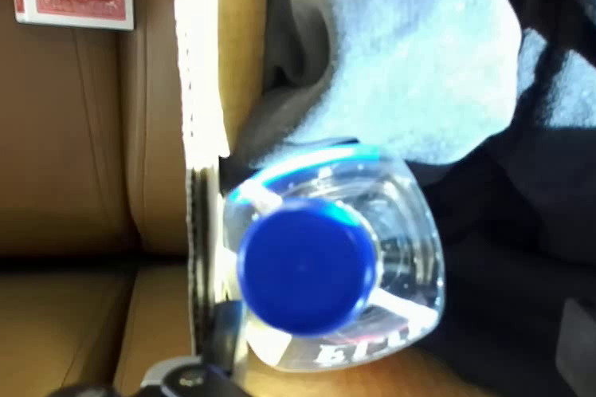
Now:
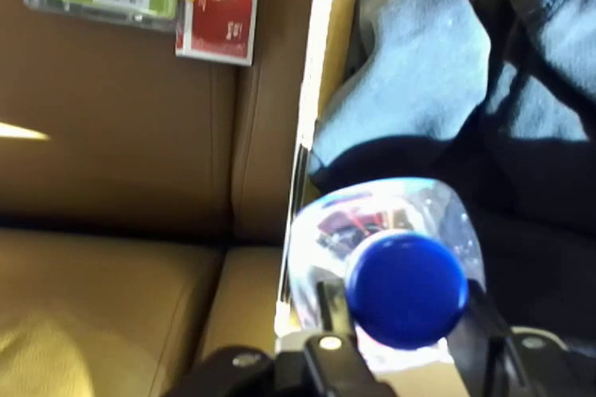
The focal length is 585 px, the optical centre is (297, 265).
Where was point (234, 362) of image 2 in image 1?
on the gripper
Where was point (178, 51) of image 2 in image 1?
[20, 15]
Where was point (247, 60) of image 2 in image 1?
[126, 22]
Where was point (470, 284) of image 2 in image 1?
moved
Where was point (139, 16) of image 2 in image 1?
out of view
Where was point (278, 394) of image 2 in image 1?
on the gripper
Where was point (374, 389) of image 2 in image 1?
on the gripper
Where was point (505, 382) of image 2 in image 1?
on the gripper
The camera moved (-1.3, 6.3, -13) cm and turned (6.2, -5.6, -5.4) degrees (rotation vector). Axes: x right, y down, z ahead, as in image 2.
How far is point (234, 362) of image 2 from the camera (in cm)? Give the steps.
In image 1: it moves with the camera, so can't triangulate
Depth: about 11.8 cm
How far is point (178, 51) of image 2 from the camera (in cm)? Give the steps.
In image 1: (20, 15)
Lens distortion: small
Without the rotation = (20, 15) rotated by (-6.2, 5.6, 5.4) degrees = (116, 74)
Disparity in x = 116 - 178 = -62 px
Pixels from centre = 116 - 297 = -181 px
Depth = (focal length * move right - pixels from centre * move ahead) / disparity = (585 * (-1.3) - (-181) * (-13)) / (-62) = (-760.5 - 2353) / (-62) = -3113.5 / (-62) = 50.2 cm
